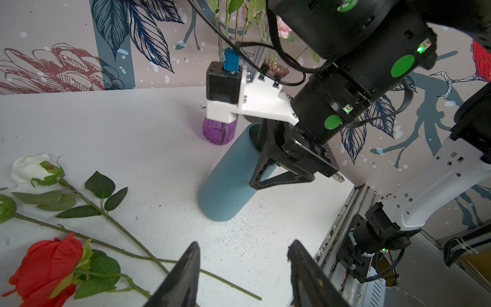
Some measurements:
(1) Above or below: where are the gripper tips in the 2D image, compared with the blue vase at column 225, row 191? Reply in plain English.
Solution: In the 2D image, the gripper tips are below the blue vase at column 225, row 191.
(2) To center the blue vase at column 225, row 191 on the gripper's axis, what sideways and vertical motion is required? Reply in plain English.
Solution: To line the gripper up with the blue vase at column 225, row 191 in its own frame, it should move 3.1 centimetres to the left and 11.6 centimetres down.
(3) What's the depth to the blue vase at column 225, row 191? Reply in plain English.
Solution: It's 31.3 centimetres away.
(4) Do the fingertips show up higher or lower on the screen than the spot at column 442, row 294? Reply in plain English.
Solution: In the picture, the fingertips appear higher than the spot at column 442, row 294.
